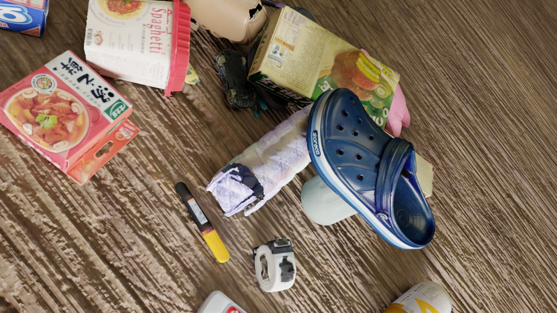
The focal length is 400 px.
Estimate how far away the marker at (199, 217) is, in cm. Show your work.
Edge pixels: (177, 182), (226, 261)
Physical size across the line of sight ≈ 12.5 cm
Apparent size = sqrt((226 - 177)^2 + (261 - 182)^2) = 93 px
Depth = focal length * physical size / apparent size = 400 * 12.5 / 93 = 53.8 cm
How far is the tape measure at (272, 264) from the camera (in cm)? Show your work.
Edge pixels: (275, 237), (275, 291)
Physical size across the line of sight ≈ 7.4 cm
Apparent size = 291 - 237 = 54 px
Depth = focal length * physical size / apparent size = 400 * 7.4 / 54 = 54.8 cm
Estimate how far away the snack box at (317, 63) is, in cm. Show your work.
Edge pixels: (253, 45), (408, 125)
Physical size across the line of sight ≈ 28.1 cm
Apparent size = sqrt((408 - 253)^2 + (125 - 45)^2) = 174 px
Depth = focal length * physical size / apparent size = 400 * 28.1 / 174 = 64.6 cm
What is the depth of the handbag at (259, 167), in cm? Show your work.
Edge pixels: (206, 187), (311, 108)
Physical size across the line of sight ≈ 18.6 cm
Apparent size = sqrt((311 - 206)^2 + (187 - 108)^2) = 131 px
Depth = focal length * physical size / apparent size = 400 * 18.6 / 131 = 56.8 cm
